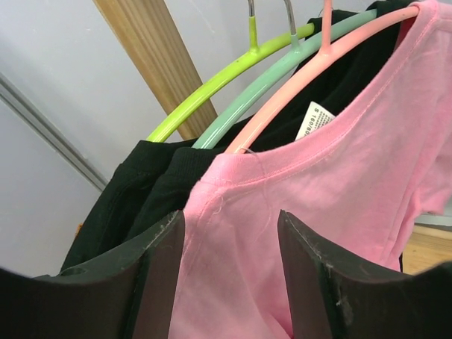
In an image editor, if I drag the wooden rod at (143,25) horizontally until it overlaps the gripper, which direction, left or right, do I drag? -> right
Hand placement for shoving the wooden rod at (143,25) toward the gripper: right or left side of it, from the camera's view? -> left
The t-shirt at (353,71) gets reached by a sideways scan starting at the image centre if the scan goes which way, right or left? -> right
